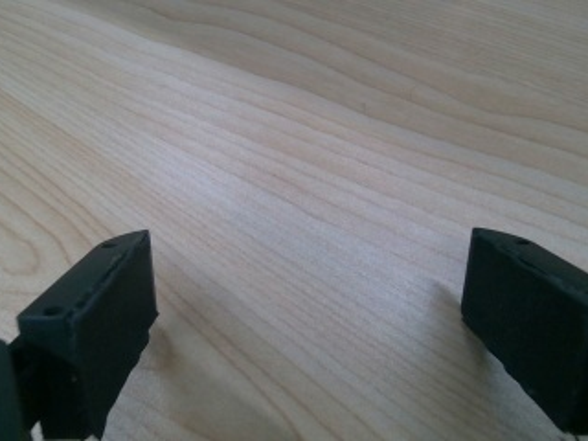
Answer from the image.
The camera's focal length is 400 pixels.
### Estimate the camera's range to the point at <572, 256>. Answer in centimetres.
Its depth is about 11.4 centimetres.

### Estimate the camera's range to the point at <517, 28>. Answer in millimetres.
The depth is 165 millimetres.

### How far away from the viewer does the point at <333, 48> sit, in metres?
About 0.160 metres.

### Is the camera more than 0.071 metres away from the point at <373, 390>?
yes

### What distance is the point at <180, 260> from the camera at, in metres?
I'd say 0.114 metres.

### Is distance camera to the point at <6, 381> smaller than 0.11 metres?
yes

